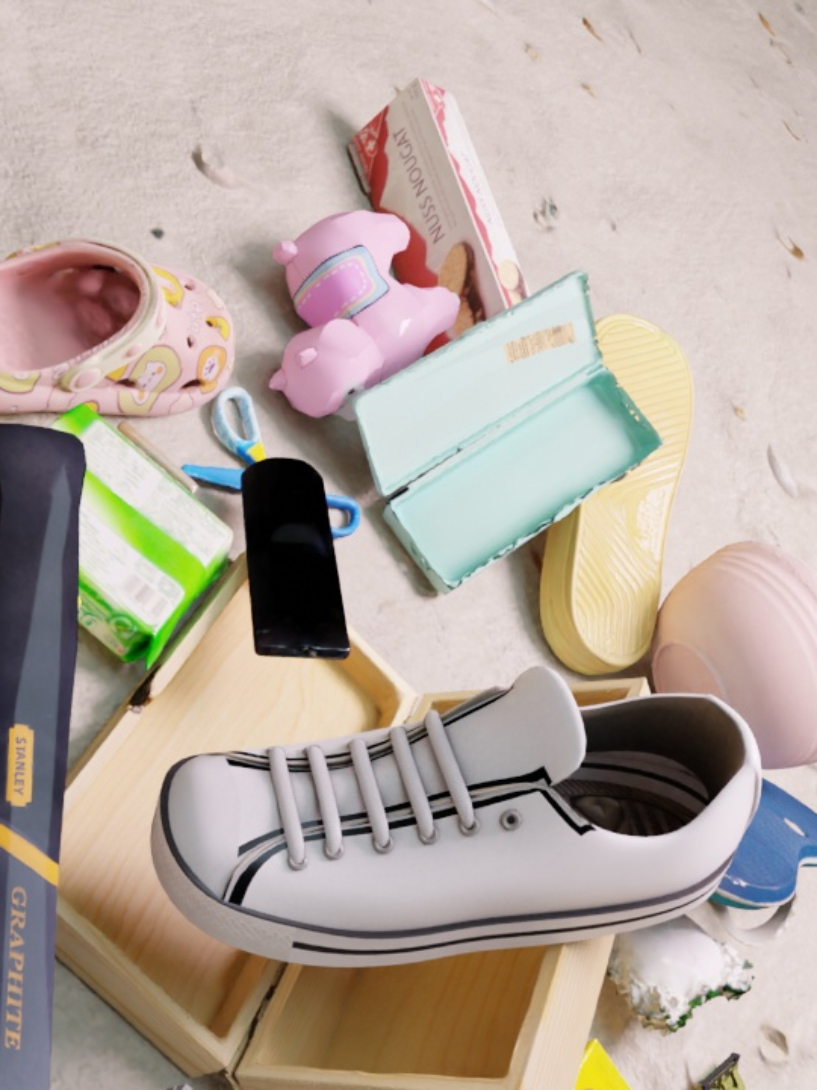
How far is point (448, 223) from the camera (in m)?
0.943
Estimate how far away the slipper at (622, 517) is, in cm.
93.1
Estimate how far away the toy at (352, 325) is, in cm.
85.7
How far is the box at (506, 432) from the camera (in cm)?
84.5
